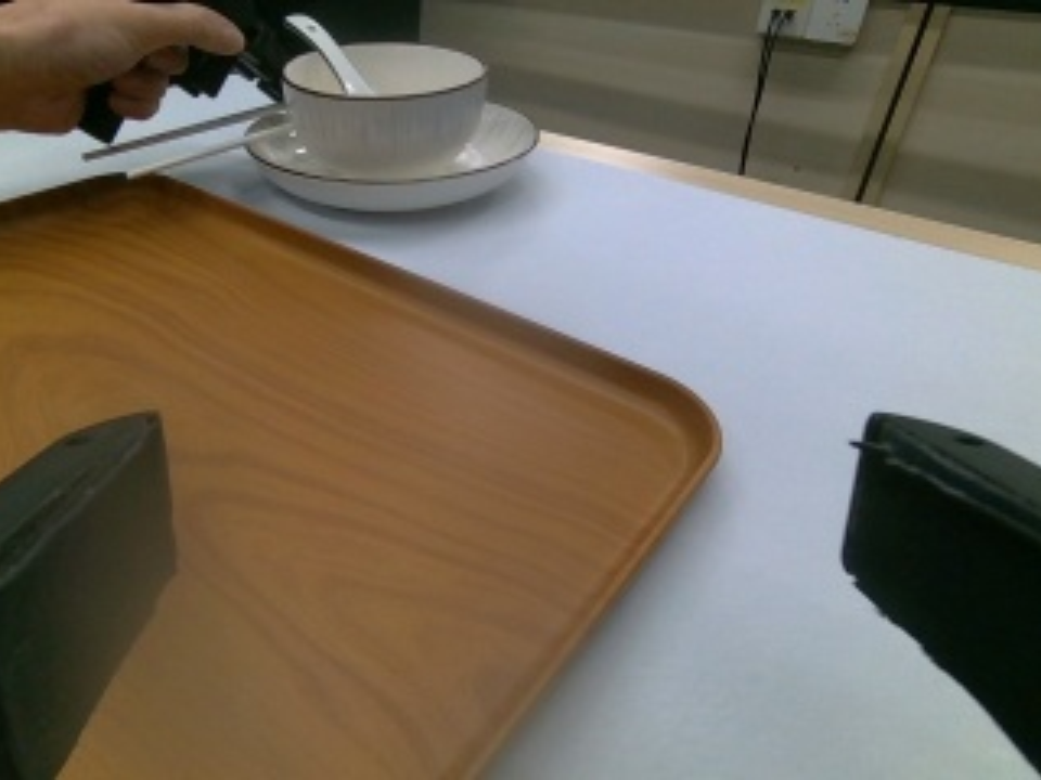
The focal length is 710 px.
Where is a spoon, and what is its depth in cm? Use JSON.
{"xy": [317, 40], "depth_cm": 41.2}
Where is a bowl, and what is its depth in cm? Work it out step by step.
Location: (395, 131)
Edge pixels: (287, 108), (483, 108)
Size in pixels = 483 - 287 = 196 px
True size ≈ 10.4 cm
Distance from the camera = focal length × true size / size in pixels = 710 × 10.4 / 196 = 37.7 cm
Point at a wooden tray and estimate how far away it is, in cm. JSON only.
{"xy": [437, 469], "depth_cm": 23.2}
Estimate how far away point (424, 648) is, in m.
0.179
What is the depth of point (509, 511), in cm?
21.8
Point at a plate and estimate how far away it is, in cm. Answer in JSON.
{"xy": [505, 138], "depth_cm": 43.9}
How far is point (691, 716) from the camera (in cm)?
17.0
